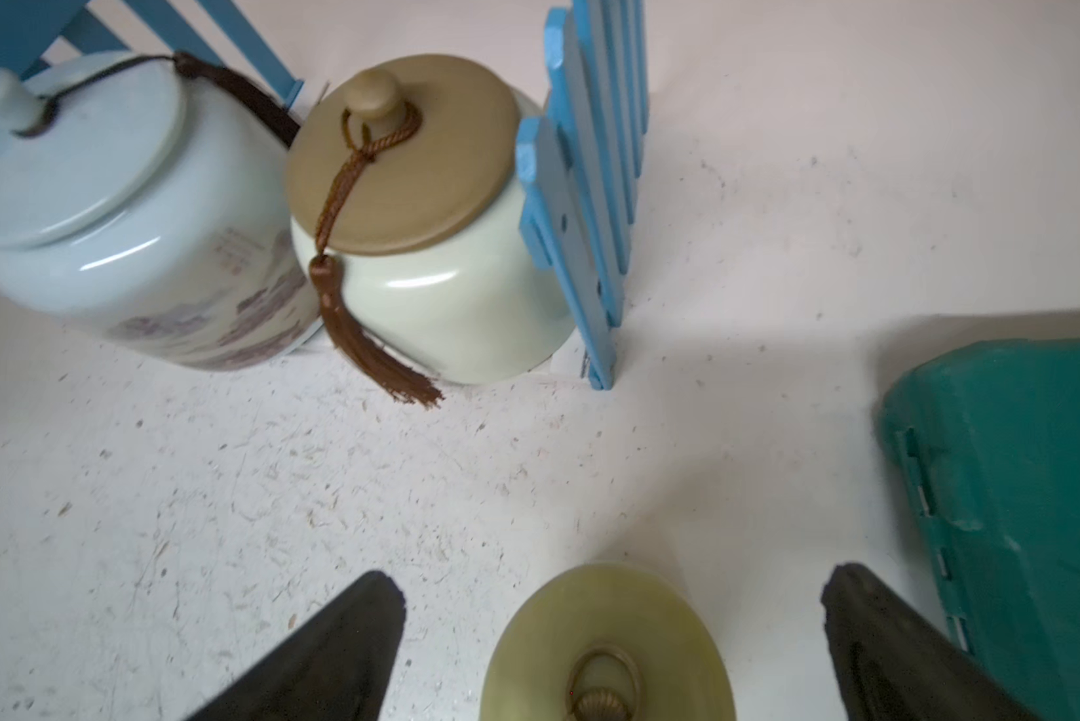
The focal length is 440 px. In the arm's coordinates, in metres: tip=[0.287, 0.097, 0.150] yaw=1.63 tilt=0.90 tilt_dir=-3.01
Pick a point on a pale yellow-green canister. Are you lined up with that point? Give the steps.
Pale yellow-green canister: pixel (606, 657)
Going straight down, the gripper lands at: (622, 587)
Error right in the picture ≈ -0.005 m
Error up in the picture ≈ -0.018 m
Picture right, in the arm's axes = (cos(yaw), sin(yaw)) = (cos(1.63), sin(1.63)) = (-0.059, 0.998)
Picture up, in the arm's axes = (-sin(yaw), cos(yaw)) = (-0.998, -0.059)
Move = error right * picture right + error up * picture up = -0.005 * (-0.059, 0.998) + (-0.018) * (-0.998, -0.059) = (0.018, -0.004) m
Target = tip + move = (0.287, 0.097) + (0.018, -0.004) = (0.305, 0.093) m
Length of the move = sqrt(0.018^2 + (-0.004)^2) = 0.018 m
Lined up (within 0.02 m)? 0.018 < 0.02, so yes
